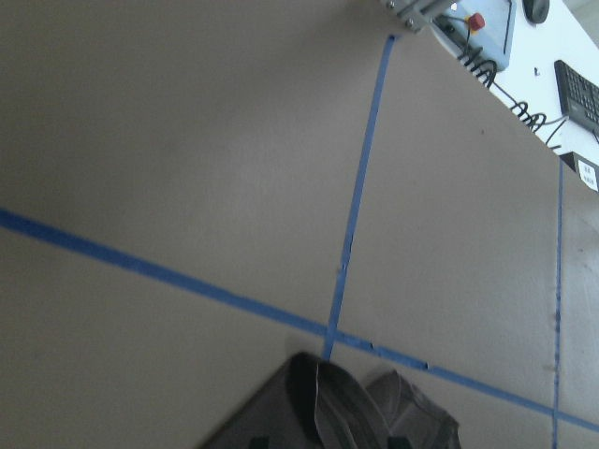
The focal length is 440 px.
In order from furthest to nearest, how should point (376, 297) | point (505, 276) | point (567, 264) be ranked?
point (567, 264) > point (505, 276) > point (376, 297)

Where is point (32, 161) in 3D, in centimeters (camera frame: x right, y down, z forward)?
(-15.7, -3.9, 25.5)

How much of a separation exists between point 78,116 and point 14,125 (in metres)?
0.036

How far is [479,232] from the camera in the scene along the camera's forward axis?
521 millimetres

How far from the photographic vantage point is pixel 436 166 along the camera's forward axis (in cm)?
49.5

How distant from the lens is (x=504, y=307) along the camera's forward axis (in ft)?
1.735

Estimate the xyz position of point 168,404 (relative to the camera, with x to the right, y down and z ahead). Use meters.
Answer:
(-0.084, 0.112, 0.275)

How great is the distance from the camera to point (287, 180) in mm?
364

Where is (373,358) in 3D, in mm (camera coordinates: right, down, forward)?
(65, 117, 386)

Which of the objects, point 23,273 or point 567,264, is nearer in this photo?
point 23,273

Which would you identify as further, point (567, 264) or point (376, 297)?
point (567, 264)

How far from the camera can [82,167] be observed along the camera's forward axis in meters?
0.271

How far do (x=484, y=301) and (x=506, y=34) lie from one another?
0.607m

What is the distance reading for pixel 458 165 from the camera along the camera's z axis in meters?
0.521

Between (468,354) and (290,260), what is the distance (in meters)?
0.243

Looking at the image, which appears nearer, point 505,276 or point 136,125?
point 136,125

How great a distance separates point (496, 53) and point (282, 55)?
56.3 centimetres

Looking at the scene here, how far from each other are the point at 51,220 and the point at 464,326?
402 mm

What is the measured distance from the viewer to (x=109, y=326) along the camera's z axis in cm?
26.3

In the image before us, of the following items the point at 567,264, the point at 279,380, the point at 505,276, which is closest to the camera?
the point at 279,380

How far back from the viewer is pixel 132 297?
274 millimetres

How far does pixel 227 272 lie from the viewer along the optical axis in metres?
0.315

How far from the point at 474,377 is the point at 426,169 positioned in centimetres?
22.9
